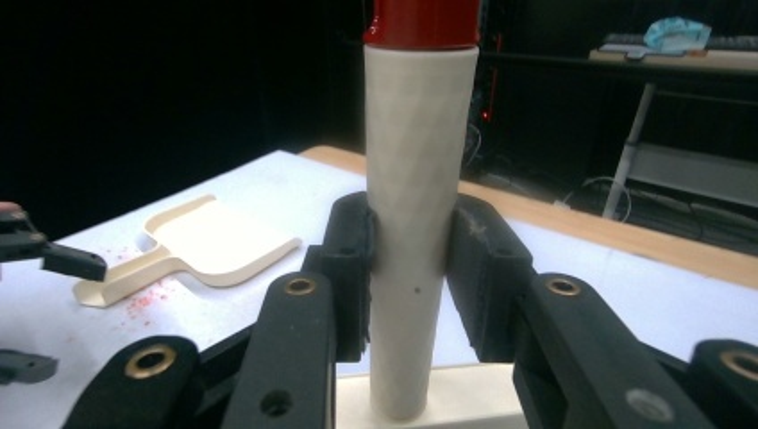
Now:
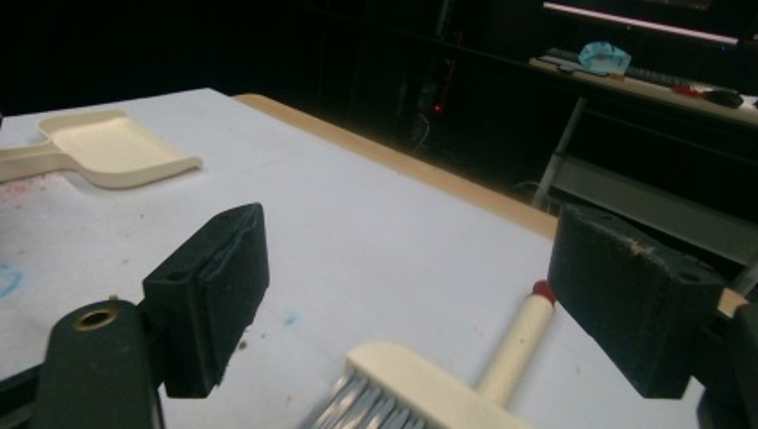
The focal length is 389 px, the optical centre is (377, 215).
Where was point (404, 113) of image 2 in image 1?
hidden
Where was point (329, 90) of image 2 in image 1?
hidden
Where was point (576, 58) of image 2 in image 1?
[641, 40]
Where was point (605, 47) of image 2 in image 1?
[676, 23]
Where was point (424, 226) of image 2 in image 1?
hidden
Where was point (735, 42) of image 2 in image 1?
out of view
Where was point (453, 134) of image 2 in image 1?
[506, 139]
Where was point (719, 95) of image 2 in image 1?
out of view
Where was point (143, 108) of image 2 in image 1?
[228, 185]
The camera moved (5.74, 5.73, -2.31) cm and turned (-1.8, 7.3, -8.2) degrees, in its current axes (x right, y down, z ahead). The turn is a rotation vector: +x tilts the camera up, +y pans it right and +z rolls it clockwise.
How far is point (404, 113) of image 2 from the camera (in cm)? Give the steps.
Match in image 1: hidden, so can't triangulate
Depth by eye: about 193.9 cm
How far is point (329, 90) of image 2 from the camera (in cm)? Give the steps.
Match in image 1: hidden, so can't triangulate
Depth by eye: about 158.6 cm
